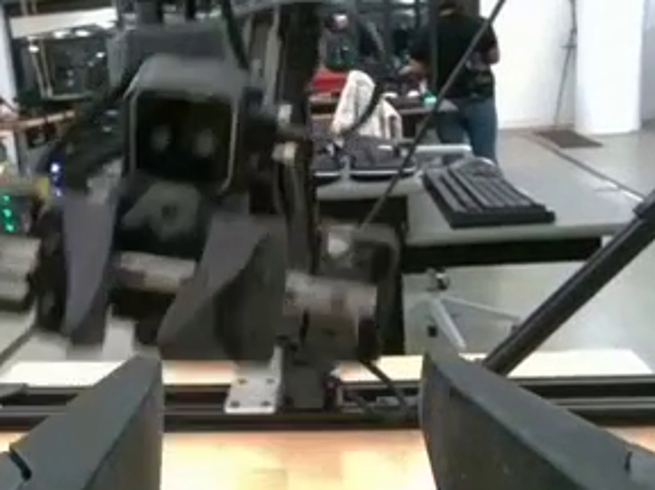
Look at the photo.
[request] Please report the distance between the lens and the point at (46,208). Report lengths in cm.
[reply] Depth: 28.2 cm.
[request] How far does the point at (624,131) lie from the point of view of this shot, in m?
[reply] It's roughly 6.103 m from the lens.
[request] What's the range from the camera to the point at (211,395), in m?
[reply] 0.773 m, roughly.
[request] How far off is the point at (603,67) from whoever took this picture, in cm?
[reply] Approximately 597.7 cm.
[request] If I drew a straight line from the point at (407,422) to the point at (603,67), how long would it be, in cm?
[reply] It comes to 581.9 cm.
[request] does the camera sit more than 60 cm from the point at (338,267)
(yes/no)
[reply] no
